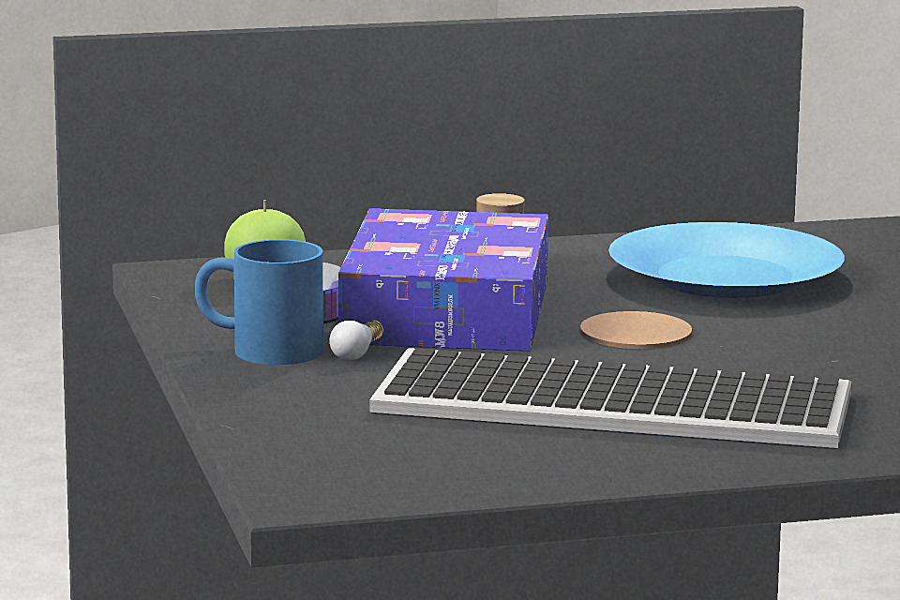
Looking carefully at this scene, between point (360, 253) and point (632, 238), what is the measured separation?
31.9 cm

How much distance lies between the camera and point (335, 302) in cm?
244.0

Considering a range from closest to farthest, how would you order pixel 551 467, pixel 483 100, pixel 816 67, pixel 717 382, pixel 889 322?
pixel 551 467, pixel 717 382, pixel 889 322, pixel 483 100, pixel 816 67

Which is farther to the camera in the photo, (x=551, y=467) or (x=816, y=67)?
(x=816, y=67)

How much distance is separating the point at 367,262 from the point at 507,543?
16.98 inches

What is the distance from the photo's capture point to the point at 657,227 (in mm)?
2662

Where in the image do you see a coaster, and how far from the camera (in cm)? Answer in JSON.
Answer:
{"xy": [636, 330], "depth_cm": 241.9}

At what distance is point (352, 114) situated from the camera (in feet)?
9.699

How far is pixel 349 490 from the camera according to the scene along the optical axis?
2.059 metres

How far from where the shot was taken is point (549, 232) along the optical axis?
9.996 ft

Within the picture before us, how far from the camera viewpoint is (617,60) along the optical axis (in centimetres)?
301.1

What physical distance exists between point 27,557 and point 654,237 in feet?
6.465

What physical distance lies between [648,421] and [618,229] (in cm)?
90.7

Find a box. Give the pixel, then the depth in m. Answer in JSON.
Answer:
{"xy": [447, 277], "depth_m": 2.363}

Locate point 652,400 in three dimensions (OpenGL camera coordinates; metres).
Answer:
(0.154, -0.077, -2.204)

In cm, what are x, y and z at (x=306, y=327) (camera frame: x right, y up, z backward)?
(-11.6, -2.2, -233.5)

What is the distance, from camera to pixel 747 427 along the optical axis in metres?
2.160

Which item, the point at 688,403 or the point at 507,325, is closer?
the point at 688,403

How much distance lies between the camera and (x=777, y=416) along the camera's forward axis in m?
2.173
